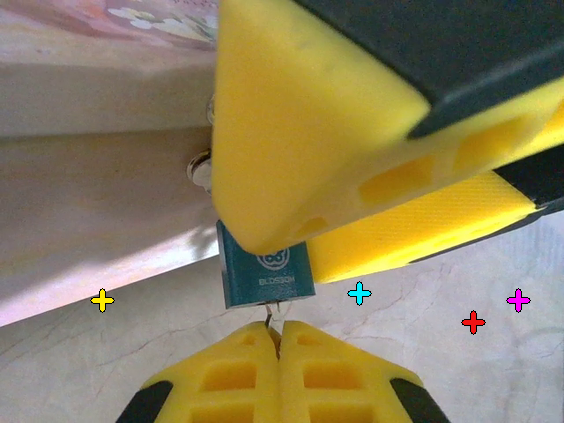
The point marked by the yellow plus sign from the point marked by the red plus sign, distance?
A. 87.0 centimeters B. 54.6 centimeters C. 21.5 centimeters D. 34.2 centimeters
C
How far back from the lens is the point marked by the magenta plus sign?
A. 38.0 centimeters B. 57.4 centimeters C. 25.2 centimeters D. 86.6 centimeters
C
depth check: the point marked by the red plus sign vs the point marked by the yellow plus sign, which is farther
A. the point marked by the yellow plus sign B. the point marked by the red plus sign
B
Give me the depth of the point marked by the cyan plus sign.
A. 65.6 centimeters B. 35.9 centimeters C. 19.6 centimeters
C
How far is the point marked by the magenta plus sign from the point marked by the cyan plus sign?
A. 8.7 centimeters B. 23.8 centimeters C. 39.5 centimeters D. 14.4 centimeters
D
